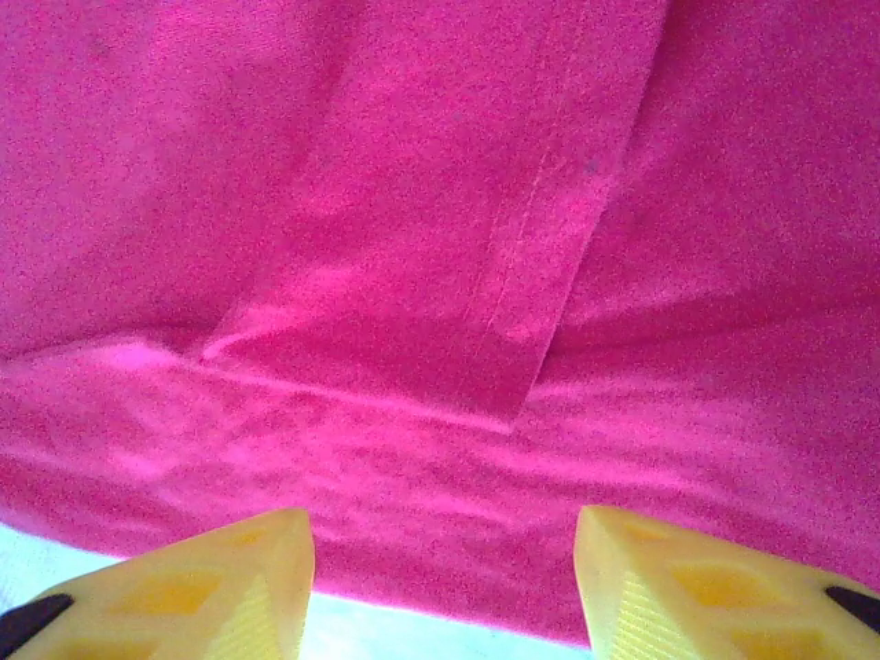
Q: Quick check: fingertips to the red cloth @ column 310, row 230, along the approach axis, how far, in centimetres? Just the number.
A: 7.7
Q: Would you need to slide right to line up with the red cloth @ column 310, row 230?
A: Nope
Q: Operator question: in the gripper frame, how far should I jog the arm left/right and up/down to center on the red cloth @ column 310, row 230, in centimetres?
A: left 3.6 / up 3.2
